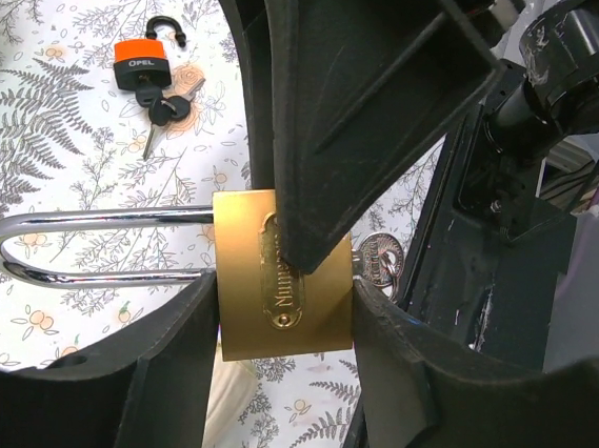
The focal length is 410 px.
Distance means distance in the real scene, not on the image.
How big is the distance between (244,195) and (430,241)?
25.9cm

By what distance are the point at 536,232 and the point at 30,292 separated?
41.7 centimetres

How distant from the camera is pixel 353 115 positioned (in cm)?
11.5

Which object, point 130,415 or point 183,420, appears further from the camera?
point 183,420

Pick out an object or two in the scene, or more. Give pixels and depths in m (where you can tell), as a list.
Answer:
- brass padlock (277, 323): 0.134 m
- small red padlock (139, 62): 0.346 m
- silver key ring (382, 260)

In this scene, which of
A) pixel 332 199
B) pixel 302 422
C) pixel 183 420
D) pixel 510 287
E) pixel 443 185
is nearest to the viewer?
pixel 183 420

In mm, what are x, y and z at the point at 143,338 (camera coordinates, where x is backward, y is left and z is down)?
(-86, 33, 24)

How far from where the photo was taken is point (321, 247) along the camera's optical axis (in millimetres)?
123

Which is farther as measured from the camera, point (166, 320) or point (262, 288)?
point (262, 288)

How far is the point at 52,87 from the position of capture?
13.79 inches

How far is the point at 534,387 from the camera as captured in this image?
4.2cm

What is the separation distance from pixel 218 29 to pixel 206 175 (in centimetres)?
16.3

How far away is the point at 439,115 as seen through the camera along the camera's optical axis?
119 millimetres

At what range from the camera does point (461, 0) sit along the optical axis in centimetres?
12.1

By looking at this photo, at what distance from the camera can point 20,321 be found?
0.275 meters

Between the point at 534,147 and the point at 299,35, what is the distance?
34.0 cm

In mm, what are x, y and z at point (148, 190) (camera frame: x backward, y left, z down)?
(-329, 121, -27)

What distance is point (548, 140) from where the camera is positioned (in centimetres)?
36.2
